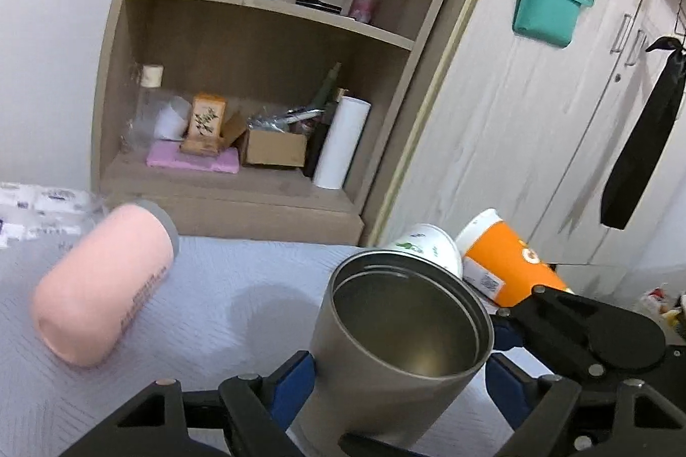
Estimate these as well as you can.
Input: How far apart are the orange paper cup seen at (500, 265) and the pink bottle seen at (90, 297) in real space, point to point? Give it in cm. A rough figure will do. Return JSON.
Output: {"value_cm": 36}
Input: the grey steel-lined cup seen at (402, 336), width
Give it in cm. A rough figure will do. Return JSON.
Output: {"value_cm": 6}
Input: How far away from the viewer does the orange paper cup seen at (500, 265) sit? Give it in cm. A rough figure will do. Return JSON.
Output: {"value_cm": 38}
